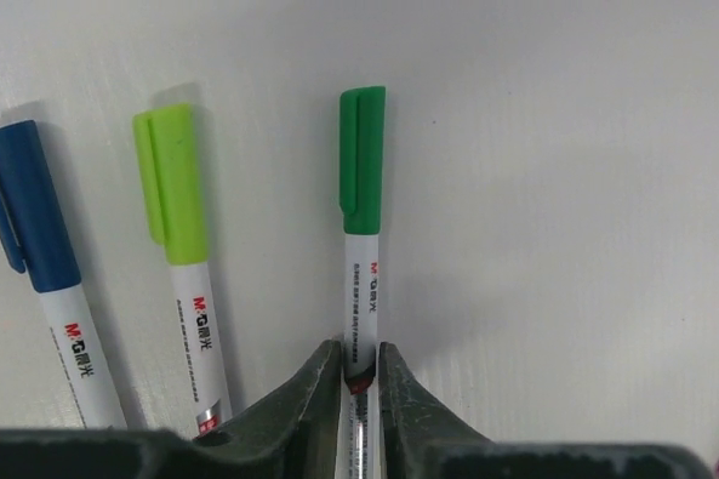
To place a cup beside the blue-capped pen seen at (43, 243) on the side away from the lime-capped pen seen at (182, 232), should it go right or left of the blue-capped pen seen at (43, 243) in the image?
left
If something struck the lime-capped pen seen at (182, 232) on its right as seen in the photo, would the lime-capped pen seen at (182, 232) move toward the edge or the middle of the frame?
the edge
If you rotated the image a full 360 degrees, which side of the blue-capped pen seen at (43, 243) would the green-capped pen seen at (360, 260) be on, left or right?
right
